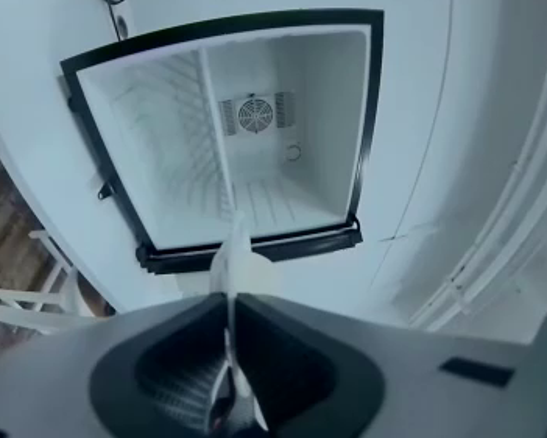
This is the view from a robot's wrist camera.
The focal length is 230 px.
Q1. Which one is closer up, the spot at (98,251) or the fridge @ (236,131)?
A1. The spot at (98,251).

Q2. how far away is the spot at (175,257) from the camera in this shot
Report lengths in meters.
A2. 0.469 meters.

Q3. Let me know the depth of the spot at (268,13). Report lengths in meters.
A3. 0.221 meters.

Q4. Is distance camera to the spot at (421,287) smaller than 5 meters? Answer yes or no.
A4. Yes.

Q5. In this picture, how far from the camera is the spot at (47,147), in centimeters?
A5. 20.9 centimeters.

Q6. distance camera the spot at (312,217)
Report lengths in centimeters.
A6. 51.7 centimeters.

